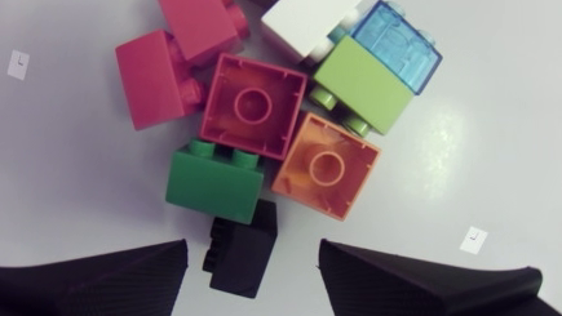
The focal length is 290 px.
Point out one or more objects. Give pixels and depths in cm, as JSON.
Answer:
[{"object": "small black brick", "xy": [244, 249], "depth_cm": 10.2}]

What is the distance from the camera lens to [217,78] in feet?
0.32

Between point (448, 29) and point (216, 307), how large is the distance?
0.621 feet

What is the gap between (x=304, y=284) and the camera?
0.464 feet

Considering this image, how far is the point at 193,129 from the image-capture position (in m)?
0.12

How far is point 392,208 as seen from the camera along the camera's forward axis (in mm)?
135

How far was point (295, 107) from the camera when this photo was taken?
102 mm

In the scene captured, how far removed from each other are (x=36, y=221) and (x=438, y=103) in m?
0.23

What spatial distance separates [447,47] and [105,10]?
0.17m

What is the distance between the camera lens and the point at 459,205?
13.7cm

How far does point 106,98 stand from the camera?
0.388 ft

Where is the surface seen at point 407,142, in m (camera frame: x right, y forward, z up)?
(0.059, 0.129, 0.008)

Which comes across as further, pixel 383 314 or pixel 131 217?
pixel 131 217

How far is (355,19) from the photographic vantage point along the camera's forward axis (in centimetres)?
9.1

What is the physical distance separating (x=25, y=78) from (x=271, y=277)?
0.576 feet

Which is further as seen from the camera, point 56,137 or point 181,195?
point 56,137

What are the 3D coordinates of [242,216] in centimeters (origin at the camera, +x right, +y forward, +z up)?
(-1.3, 10.0, -2.0)
